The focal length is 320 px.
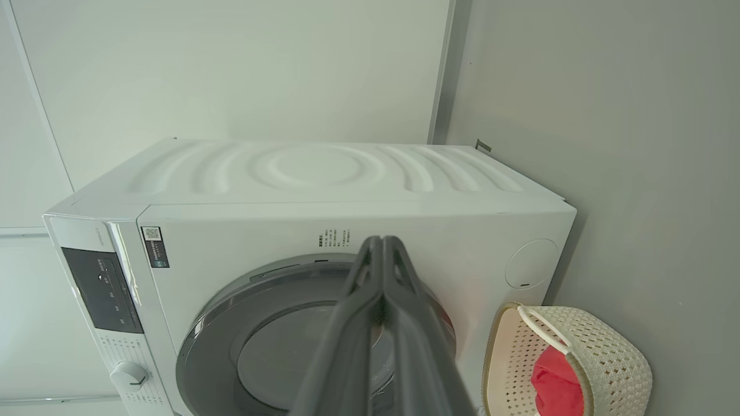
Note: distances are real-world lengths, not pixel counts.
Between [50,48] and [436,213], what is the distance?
1.030 m

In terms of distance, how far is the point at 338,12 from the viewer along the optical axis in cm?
88.8

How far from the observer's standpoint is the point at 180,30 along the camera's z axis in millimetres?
828

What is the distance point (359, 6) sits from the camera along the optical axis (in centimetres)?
89.0

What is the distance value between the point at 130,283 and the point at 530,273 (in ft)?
1.897

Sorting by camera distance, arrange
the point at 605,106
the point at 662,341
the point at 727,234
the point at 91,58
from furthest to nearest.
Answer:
the point at 91,58
the point at 605,106
the point at 662,341
the point at 727,234

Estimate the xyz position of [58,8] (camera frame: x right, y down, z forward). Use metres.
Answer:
(-0.742, -0.477, 0.762)

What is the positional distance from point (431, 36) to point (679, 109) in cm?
70.4

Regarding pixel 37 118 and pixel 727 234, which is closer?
pixel 727 234

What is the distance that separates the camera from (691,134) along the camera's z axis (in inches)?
13.77

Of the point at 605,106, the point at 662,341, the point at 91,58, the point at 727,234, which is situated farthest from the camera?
the point at 91,58

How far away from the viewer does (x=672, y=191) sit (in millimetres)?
367

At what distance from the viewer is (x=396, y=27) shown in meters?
0.919

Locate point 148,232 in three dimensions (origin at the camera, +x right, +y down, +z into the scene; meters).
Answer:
(-0.257, 0.028, 0.365)

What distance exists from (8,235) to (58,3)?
0.668 metres

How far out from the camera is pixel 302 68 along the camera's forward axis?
36.37 inches

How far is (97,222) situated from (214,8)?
696mm

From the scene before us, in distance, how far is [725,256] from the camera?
1.012ft

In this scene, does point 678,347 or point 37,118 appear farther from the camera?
point 37,118

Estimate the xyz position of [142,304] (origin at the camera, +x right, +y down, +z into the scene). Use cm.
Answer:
(-30.3, 12.7, 40.7)

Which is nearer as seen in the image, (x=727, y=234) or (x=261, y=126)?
(x=727, y=234)

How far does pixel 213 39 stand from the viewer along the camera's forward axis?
0.851 m

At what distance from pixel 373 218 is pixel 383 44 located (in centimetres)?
69.0
